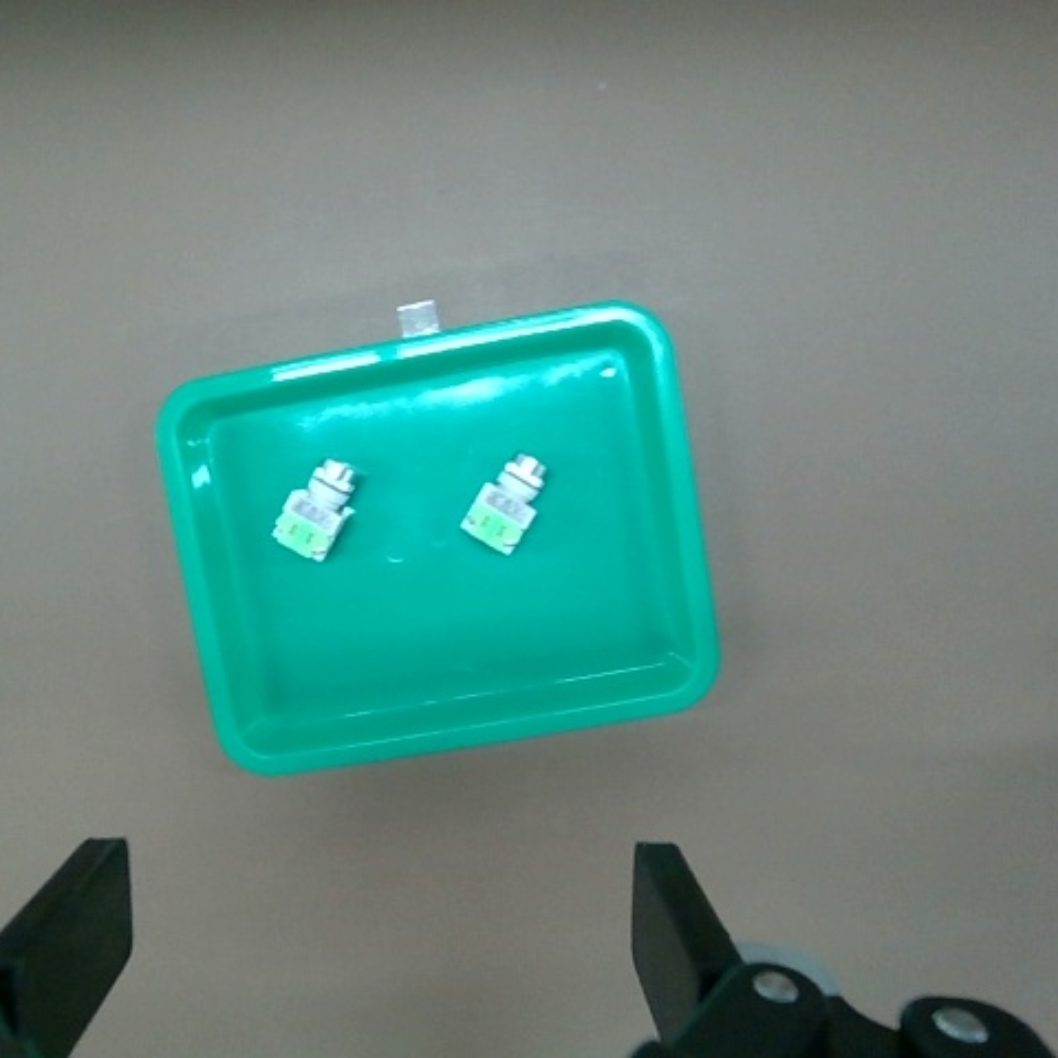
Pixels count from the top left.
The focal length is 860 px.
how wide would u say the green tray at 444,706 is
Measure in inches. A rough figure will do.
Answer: Close to 13 in.
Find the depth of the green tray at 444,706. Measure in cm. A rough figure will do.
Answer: Estimated at 58 cm.
